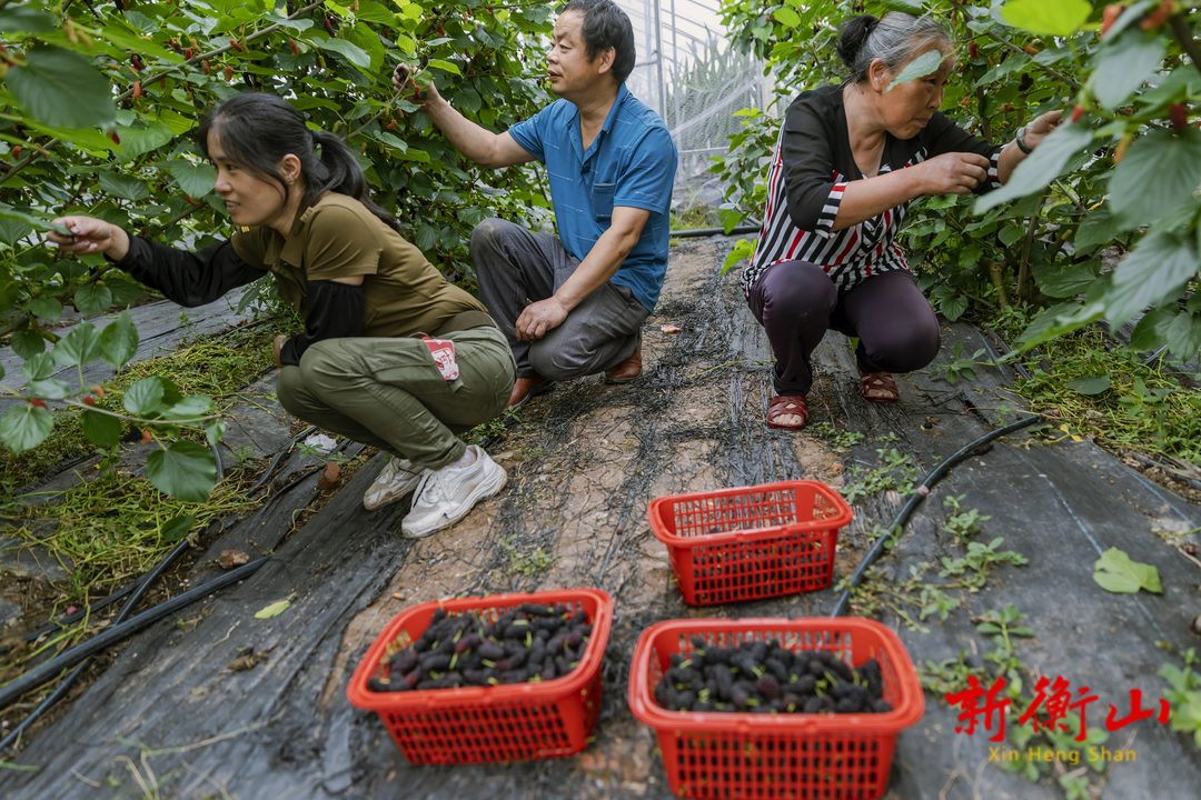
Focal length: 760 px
Which of the purple trousers at [843, 312] or the gray trousers at [400, 391] is the shorter distance from the camera?
gray trousers
The white sneaker at [452, 495] or the red plastic basket at [488, 707]: which one is farther away from the camera?
white sneaker
Which of these two is further from the camera: the surface at [1124, 531], the black sleeve at [188, 270]?
black sleeve at [188, 270]
The surface at [156, 555] vs the surface at [834, 677]: is the first one farther from the camera? Return a boolean.
True
Checking: how far is the purple trousers at [843, 312] from the red plastic basket at [488, 707] (metres)? Number only.
1.33
How long would a straight line from the white sneaker at [452, 495] to the gray trousers at [400, 391] be (metres)? Number only.
0.25
Range to the surface at [645, 135] (metres)? Number only.
1.95
